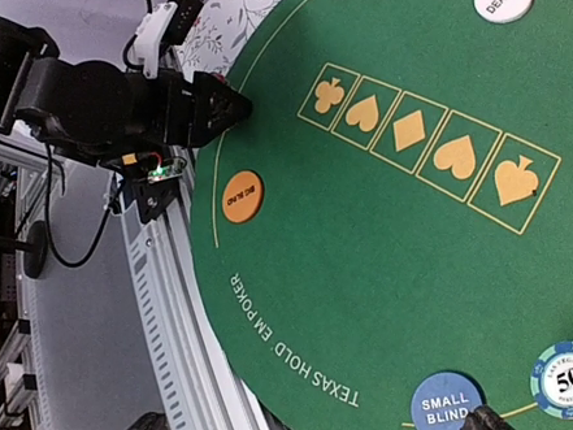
i need the depth for the surface at x=337, y=259
Use a full sentence.
=> Relative to the camera, the surface at x=337, y=259 sits at a depth of 327 mm.
does the surface at x=377, y=418 sit further than 420 mm away from the lens
Yes or no?
=> No
In terms of distance from the camera, does the surface at x=546, y=35 exceed the surface at x=315, y=146? Yes or no?
=> No
please estimate depth for the surface at x=474, y=199
Use a full sentence.
=> The camera is separated from the surface at x=474, y=199 by 268 mm.
Which one is more distant from the lens: the surface at x=435, y=386 or the surface at x=344, y=244? Use a full sentence.
=> Seen from the camera, of the surface at x=435, y=386 and the surface at x=344, y=244 the further one is the surface at x=344, y=244.
Tell me the distance between the surface at x=546, y=35 and the surface at x=435, y=386. Reply in plain English.
=> Straight-line distance, the surface at x=546, y=35 to the surface at x=435, y=386: 248 mm.
